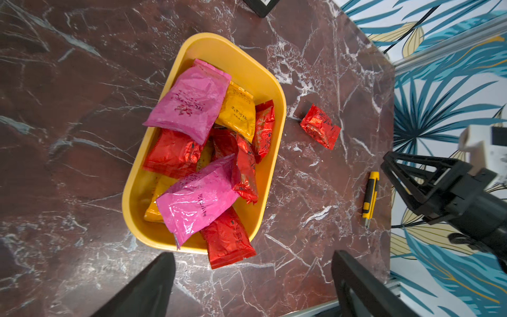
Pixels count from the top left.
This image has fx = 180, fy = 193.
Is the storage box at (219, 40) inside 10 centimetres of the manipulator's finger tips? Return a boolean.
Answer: false
